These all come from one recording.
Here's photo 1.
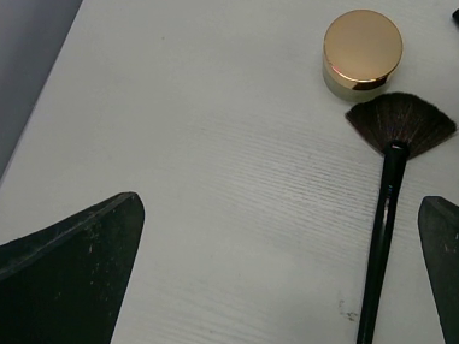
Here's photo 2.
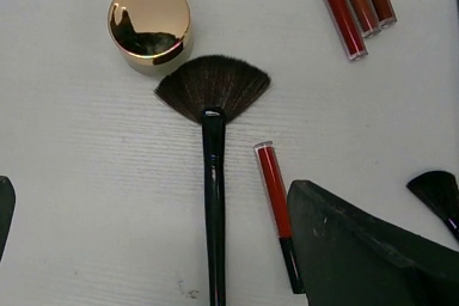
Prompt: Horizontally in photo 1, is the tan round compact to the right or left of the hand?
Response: right

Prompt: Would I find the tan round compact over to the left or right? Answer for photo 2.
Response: left

